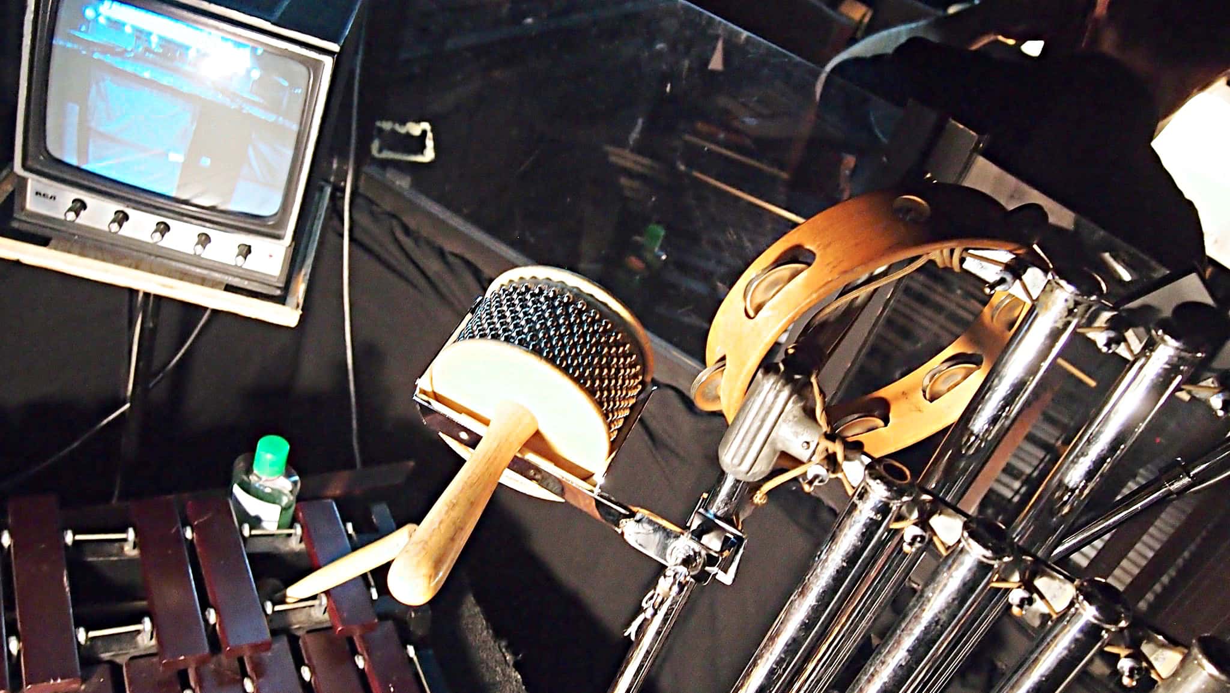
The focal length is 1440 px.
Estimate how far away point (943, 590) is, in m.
0.851
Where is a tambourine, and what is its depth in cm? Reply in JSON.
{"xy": [853, 260], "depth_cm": 85.6}
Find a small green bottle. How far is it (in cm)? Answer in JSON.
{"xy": [265, 485], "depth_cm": 141.3}
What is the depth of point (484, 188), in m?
1.765
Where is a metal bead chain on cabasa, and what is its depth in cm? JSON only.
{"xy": [567, 340], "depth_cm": 95.8}
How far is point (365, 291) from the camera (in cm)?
177.6
